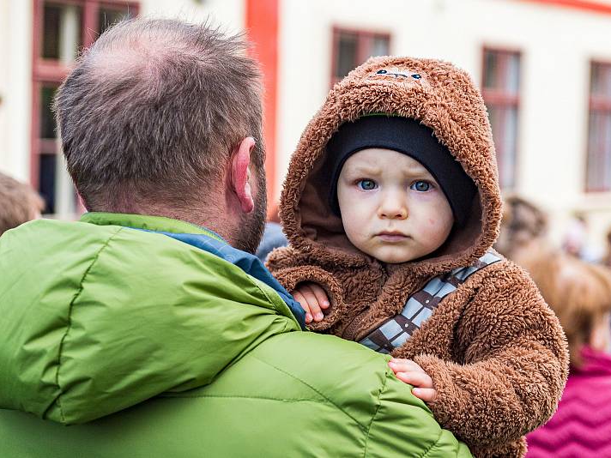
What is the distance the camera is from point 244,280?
4.70 ft

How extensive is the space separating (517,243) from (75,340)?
3.45 metres

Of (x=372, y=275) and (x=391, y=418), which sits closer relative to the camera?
(x=391, y=418)

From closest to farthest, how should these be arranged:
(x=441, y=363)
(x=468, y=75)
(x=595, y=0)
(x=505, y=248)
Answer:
1. (x=441, y=363)
2. (x=468, y=75)
3. (x=505, y=248)
4. (x=595, y=0)

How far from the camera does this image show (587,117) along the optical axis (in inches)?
594

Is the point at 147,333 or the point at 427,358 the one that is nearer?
the point at 147,333

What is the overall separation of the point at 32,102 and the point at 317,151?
8509 millimetres

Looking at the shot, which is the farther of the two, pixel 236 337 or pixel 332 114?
pixel 332 114

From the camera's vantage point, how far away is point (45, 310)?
1.30 m

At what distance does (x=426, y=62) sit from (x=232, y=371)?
81 cm

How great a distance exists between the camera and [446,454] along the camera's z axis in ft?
4.64

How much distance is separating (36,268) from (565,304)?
2147 mm

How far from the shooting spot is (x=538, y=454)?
9.05 ft

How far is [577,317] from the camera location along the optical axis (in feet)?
10.0

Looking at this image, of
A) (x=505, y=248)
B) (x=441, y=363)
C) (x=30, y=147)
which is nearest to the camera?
(x=441, y=363)

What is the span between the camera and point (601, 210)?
15.0m

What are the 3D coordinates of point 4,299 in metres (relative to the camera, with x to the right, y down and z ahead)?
(-0.44, 0.10, 1.34)

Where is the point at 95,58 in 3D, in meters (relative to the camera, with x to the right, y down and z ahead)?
(-0.37, -0.30, 1.60)

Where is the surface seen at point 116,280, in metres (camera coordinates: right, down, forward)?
(-0.27, 0.07, 1.31)

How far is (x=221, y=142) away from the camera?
1599 millimetres

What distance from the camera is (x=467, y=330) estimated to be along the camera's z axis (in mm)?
1766

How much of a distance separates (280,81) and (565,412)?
8.94 m

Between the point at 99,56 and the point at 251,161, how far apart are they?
0.33 metres
